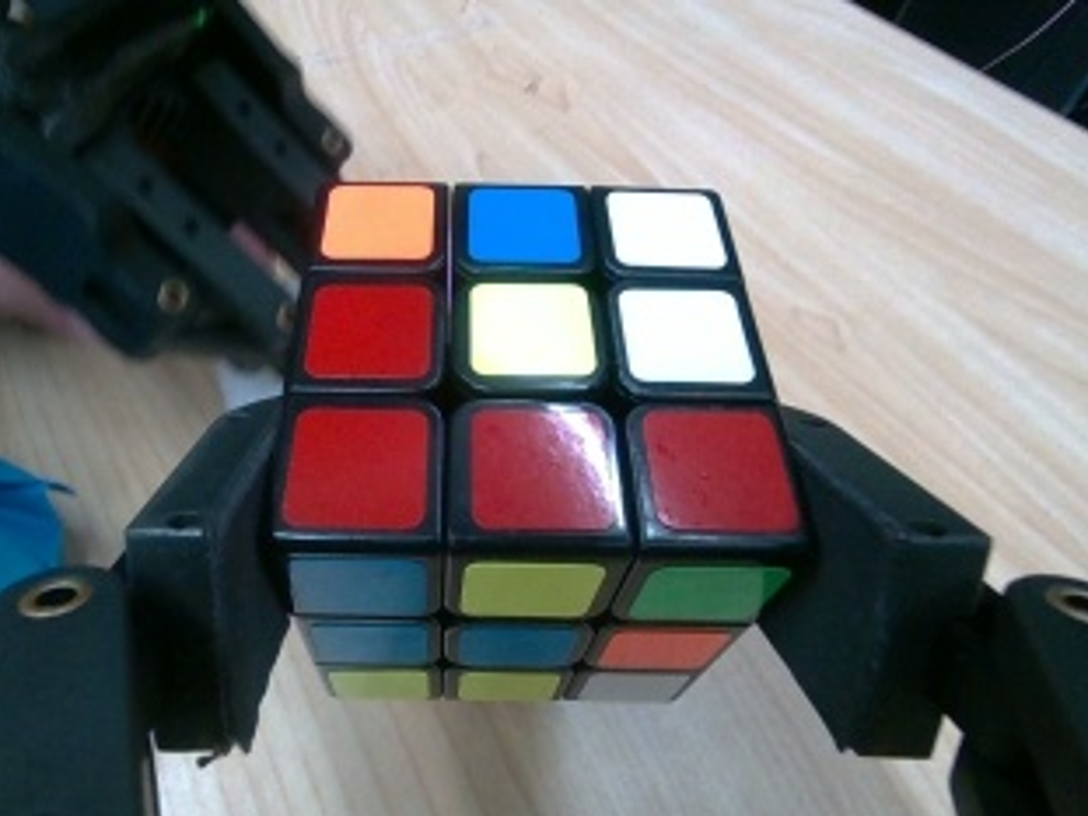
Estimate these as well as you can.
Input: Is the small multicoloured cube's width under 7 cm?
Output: Yes.
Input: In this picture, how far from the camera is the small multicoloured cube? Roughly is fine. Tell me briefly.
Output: From the lens, the small multicoloured cube is about 7 cm away.
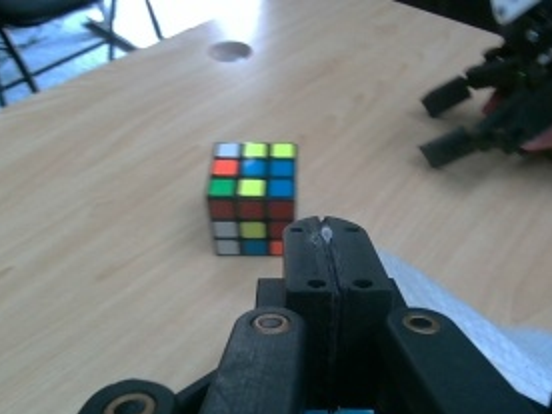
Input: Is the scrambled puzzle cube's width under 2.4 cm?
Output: No.
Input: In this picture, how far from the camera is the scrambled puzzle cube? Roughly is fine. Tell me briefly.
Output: From the lens, the scrambled puzzle cube is about 28 cm away.
